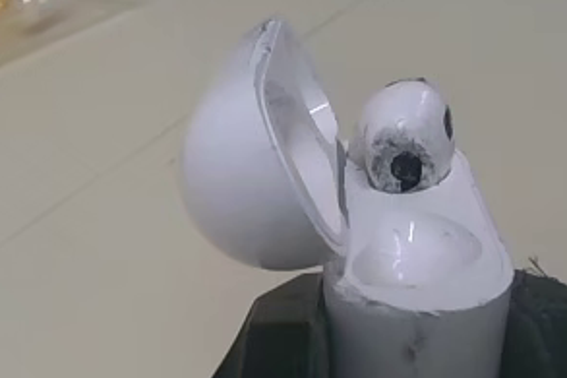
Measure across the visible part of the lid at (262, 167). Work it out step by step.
Physical size ≈ 2.7 cm
Edges: (259, 28), (265, 266)
Size in pixels = sqrt((265 - 259)^2 + (266 - 28)^2) = 238 px
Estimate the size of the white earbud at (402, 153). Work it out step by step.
Physical size ≈ 1.3 cm
Edges: (402, 82), (402, 192)
Size in pixels = 192 - 82 = 110 px
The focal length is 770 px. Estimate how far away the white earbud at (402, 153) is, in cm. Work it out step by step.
Depth = focal length * physical size / size in pixels = 770 * 1.3 / 110 = 9.1 cm
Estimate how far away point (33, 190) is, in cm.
33.3
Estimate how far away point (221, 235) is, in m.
0.083
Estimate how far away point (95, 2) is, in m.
0.552
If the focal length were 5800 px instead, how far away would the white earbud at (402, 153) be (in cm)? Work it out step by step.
Depth = focal length * physical size / size in pixels = 5800 * 1.3 / 110 = 68.5 cm
